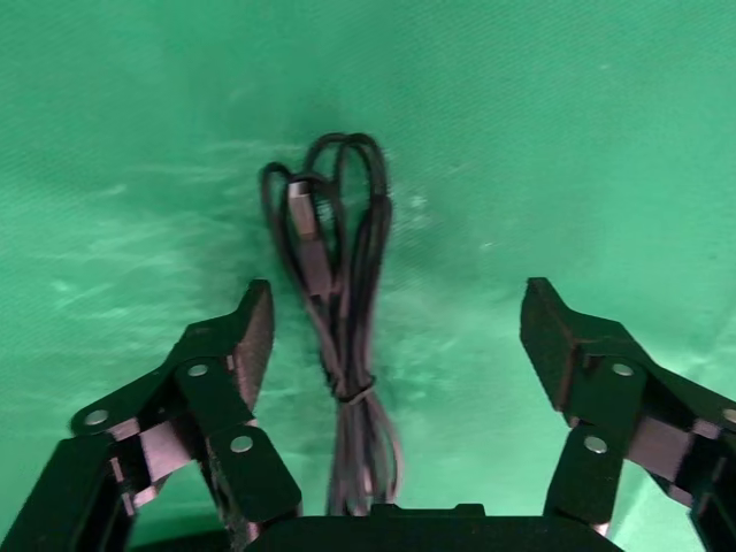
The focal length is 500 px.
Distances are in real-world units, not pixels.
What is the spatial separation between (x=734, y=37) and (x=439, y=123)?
99 millimetres

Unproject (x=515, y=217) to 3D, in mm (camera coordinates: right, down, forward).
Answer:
(48, -19, 162)

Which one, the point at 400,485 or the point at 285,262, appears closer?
the point at 285,262

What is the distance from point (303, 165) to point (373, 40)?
3.9 cm

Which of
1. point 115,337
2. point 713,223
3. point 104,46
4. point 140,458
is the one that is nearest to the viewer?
point 140,458

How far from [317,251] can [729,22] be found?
0.479 feet

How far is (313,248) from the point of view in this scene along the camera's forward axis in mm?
147

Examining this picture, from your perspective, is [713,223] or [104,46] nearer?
[104,46]

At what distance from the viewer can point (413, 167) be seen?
0.150m

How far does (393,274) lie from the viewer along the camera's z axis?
0.525 ft

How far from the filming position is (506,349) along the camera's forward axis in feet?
0.583

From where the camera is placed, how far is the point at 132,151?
5.28 inches

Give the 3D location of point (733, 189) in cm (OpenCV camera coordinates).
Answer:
(12.8, -3.0, 17.4)

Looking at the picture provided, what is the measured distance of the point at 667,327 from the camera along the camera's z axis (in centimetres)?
18.8

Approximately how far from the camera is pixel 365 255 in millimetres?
152

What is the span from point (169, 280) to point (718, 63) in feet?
0.601

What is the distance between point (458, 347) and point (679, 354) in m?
0.092

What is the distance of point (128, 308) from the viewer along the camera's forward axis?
0.147m

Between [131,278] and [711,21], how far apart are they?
0.629 ft

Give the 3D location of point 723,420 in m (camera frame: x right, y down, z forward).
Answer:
(0.069, 0.028, 0.095)

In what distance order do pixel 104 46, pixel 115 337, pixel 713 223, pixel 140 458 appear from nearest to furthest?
pixel 140 458 < pixel 104 46 < pixel 115 337 < pixel 713 223

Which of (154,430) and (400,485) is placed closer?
(154,430)

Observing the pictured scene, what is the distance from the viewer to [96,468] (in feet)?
0.277
